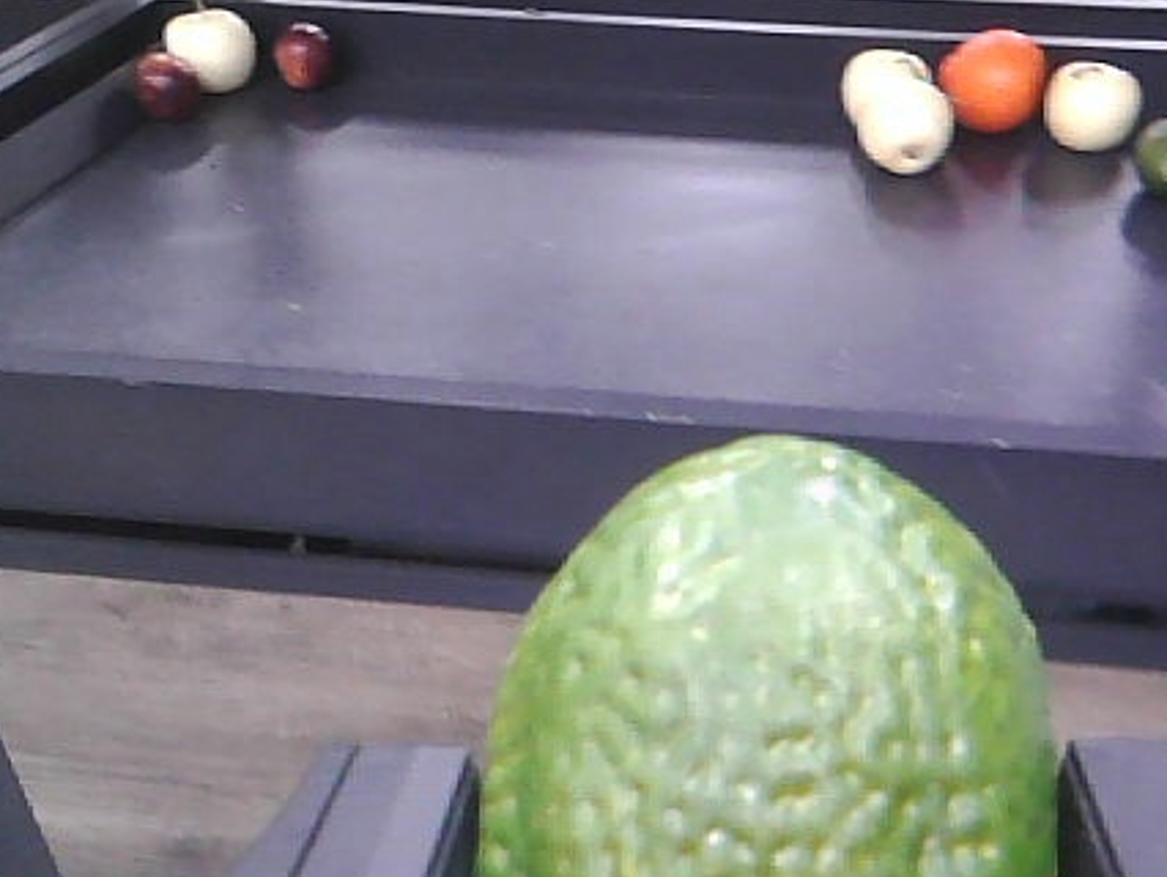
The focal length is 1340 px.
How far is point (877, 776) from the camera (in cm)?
10.3
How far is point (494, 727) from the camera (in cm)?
12.0
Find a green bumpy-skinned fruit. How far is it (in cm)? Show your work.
Location: (765, 842)
Opposite edges: (483, 807), (1053, 807)
Size in the image = 1053 - 483 = 570 px
True size ~ 4.6 cm
Depth = focal length * true size / size in the image = 1340 * 4.6 / 570 = 10.8 cm
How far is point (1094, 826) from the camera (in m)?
0.103
